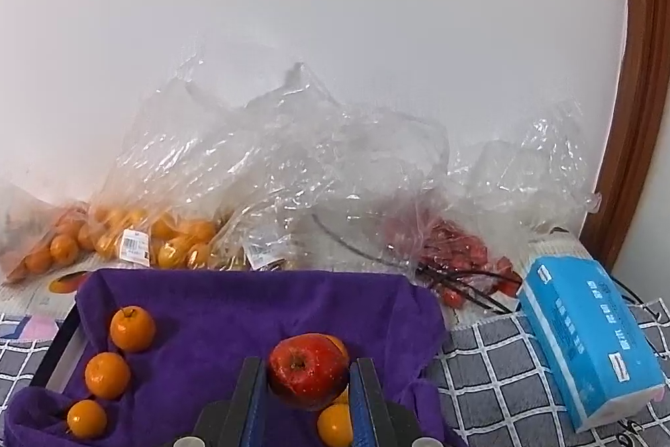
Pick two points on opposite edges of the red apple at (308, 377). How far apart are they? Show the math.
True size ≈ 2.3 cm
Opposite edges: (308, 334), (308, 409)
Size in the image = 409 - 334 = 75 px
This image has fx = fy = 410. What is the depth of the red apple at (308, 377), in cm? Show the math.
Depth = focal length · true size / size in the image = 410 · 2.3 / 75 = 12.6 cm
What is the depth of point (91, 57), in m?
0.407
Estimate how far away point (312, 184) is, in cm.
38.0
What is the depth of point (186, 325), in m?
0.383
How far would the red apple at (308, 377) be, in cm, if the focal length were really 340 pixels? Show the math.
Depth = focal length · true size / size in the image = 340 · 2.3 / 75 = 10.4 cm
